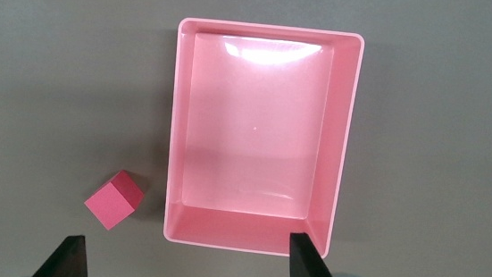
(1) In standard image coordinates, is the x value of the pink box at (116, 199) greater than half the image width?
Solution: no
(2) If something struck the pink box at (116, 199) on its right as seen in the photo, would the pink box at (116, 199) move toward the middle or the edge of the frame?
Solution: the edge
